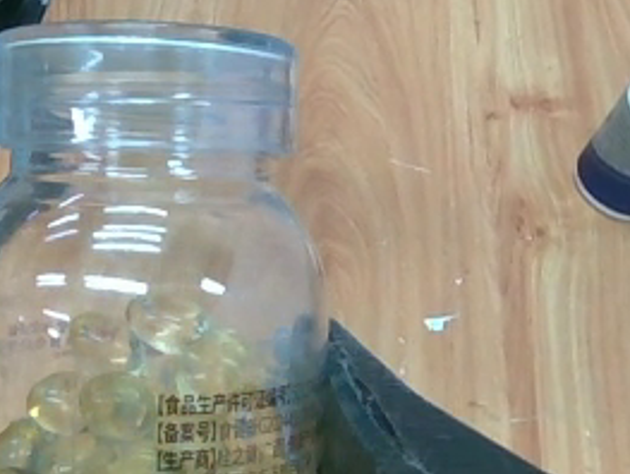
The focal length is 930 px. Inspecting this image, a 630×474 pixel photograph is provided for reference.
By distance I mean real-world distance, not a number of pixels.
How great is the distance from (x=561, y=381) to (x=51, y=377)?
1.237ft

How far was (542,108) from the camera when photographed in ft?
1.798

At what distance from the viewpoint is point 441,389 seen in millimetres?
429

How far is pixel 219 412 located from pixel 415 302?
13.95 inches

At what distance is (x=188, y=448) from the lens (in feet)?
0.334

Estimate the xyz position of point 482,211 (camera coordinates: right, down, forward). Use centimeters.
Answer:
(8.4, -1.3, 49.4)

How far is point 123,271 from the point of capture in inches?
3.97

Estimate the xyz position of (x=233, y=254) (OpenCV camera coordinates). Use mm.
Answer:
(-9, 2, 105)

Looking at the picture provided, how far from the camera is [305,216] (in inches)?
18.36

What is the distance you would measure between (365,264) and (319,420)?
339mm

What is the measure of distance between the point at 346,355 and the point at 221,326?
0.089 ft

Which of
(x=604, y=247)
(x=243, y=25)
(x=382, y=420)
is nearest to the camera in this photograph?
(x=382, y=420)

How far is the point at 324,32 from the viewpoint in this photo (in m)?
0.546

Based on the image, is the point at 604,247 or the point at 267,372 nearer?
the point at 267,372

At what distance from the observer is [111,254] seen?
0.332 feet

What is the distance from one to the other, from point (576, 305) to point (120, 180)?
402 millimetres

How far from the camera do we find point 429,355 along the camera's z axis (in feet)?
1.439

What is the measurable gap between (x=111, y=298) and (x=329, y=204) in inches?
14.82

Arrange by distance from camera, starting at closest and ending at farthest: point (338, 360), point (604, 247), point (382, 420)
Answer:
1. point (382, 420)
2. point (338, 360)
3. point (604, 247)

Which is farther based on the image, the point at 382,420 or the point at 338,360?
the point at 338,360

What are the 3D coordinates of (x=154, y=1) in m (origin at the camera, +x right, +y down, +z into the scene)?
(-0.093, -0.137, 0.531)

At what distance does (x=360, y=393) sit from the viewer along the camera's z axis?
11.1cm

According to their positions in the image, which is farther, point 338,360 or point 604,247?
point 604,247
